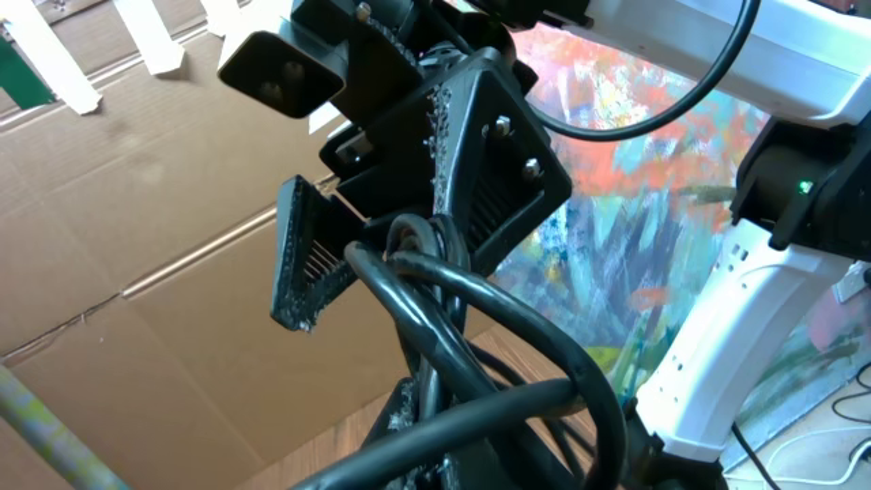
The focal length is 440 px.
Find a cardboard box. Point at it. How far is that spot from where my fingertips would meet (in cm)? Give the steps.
Where the fingertips would meet: pixel (432, 402), depth ≈ 9.5 cm
Cardboard box: pixel (188, 388), depth ≈ 80.7 cm
Ahead = object depth − fingertip depth = 80.7 − 9.5 = 71.2 cm
Right of the fingertips ≈ -45.6 cm
Down from the fingertips ≈ 22.9 cm
Straight-line distance = √(ahead² + right² + down²) = √(71.2² + (-45.6)² + 22.9²) = 87.6 cm
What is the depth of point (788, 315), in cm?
30.8
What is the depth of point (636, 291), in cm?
106.7
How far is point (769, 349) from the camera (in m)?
0.32
